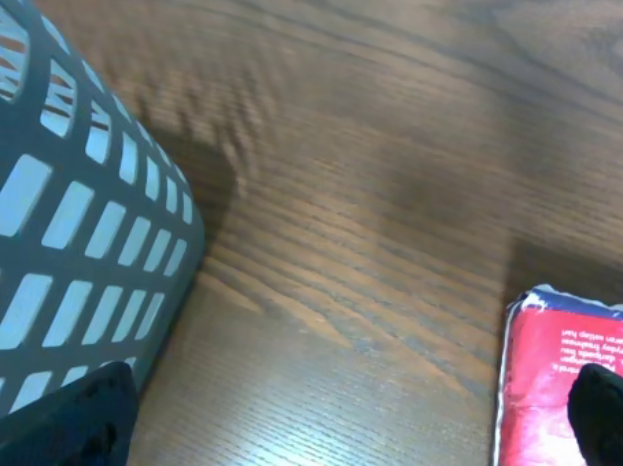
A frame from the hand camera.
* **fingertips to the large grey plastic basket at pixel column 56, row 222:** Left 9.9 cm, then up 0.9 cm, then forward 6.5 cm
